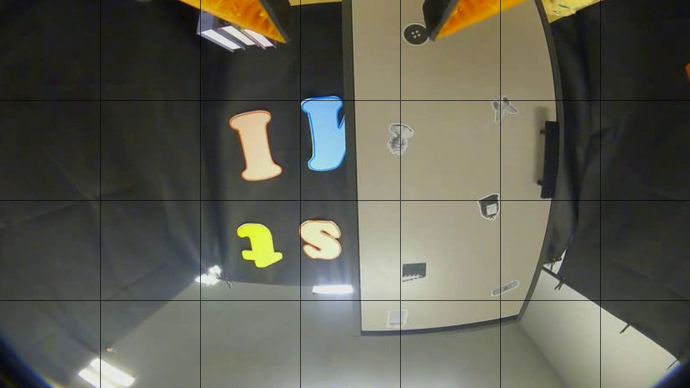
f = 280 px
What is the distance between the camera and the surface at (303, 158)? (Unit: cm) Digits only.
112.5
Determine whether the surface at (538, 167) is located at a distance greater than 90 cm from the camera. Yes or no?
no
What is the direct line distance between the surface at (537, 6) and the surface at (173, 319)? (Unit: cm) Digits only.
307.9
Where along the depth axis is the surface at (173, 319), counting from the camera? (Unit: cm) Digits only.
193.4
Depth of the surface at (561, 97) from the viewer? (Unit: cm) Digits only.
34.5
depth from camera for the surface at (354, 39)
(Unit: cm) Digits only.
35.3
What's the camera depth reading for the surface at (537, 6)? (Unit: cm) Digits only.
28.7
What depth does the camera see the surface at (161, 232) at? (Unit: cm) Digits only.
71.5
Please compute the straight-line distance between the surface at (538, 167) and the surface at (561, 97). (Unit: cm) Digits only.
15.5
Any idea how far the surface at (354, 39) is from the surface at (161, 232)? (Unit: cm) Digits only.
80.4
